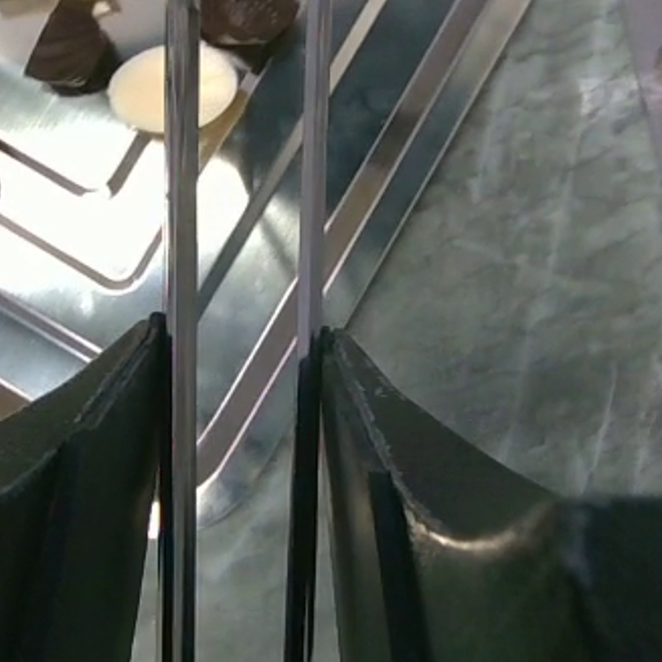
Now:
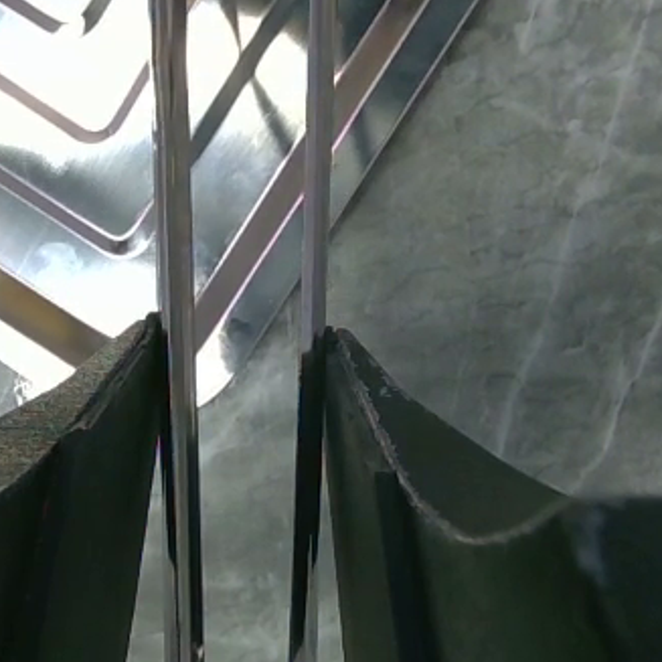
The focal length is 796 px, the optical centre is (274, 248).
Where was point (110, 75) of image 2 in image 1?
[132, 233]
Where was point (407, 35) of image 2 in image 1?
[382, 192]
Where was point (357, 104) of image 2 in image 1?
[346, 246]
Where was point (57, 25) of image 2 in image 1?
[85, 191]
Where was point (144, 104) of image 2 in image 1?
[162, 250]
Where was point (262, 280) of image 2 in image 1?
[270, 402]
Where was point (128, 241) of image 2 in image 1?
hidden
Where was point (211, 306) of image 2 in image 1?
[226, 428]
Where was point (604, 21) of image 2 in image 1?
[538, 174]
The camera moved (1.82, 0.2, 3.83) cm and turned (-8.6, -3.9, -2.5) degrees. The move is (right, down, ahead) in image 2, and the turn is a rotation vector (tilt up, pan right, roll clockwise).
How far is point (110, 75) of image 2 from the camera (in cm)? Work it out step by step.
In image 1: (132, 233)
Lens distortion: small
Corrected for the turn = (132, 233) rotated by (8.6, 3.9, 2.5) degrees = (189, 108)
Disparity in x = 189 - 110 = 79 px
Pixels from centre = 189 - 274 = -85 px
Depth = (focal length * move right - pixels from centre * move ahead) / disparity = (796 * 1.82 - (-85) * 3.83) / 79 = (1448.72 - (-325.55)) / 79 = 1774.27 / 79 = 22.5 cm
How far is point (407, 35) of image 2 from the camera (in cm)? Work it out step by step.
In image 1: (382, 192)
Lens distortion: small
Corrected for the turn = (382, 192) rotated by (8.6, 3.9, 2.5) degrees = (446, 74)
Disparity in x = 446 - 407 = 39 px
Pixels from centre = 446 - 274 = 172 px
Depth = (focal length * move right - pixels from centre * move ahead) / disparity = (796 * 1.82 - 172 * 3.83) / 39 = (1448.72 - 658.76) / 39 = 789.96 / 39 = 20.3 cm
